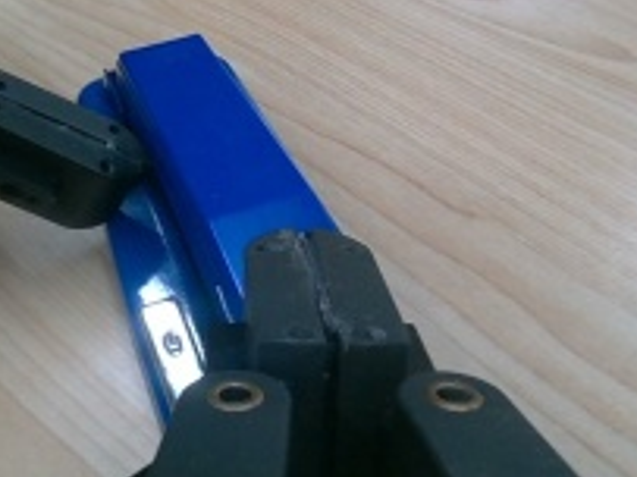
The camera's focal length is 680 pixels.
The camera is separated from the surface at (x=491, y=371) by 17 cm.
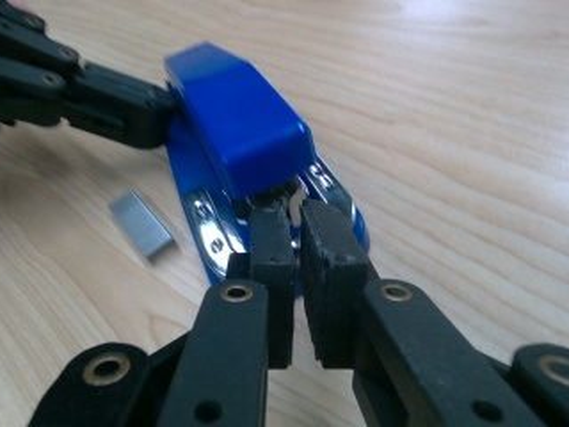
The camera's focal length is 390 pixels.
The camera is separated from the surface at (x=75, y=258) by 15 cm.
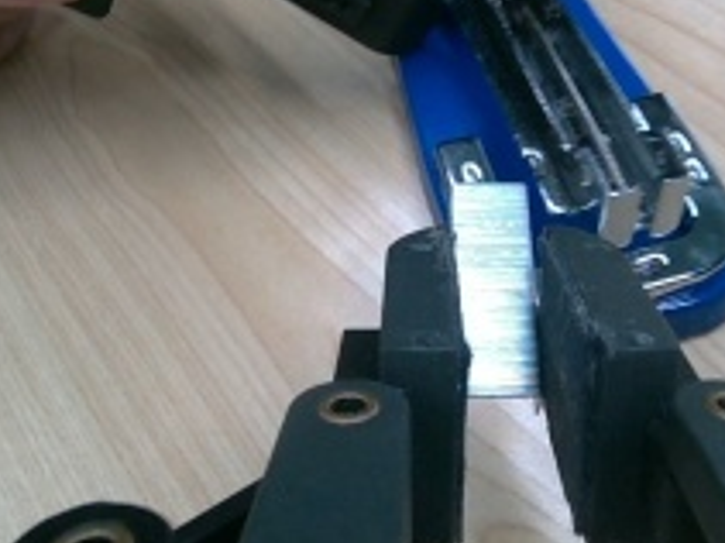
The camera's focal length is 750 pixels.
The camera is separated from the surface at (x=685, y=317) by 14 cm.
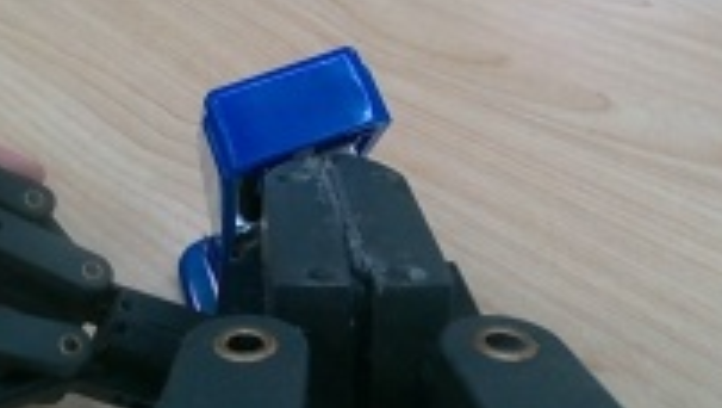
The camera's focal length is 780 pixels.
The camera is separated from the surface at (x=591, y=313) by 22 cm.
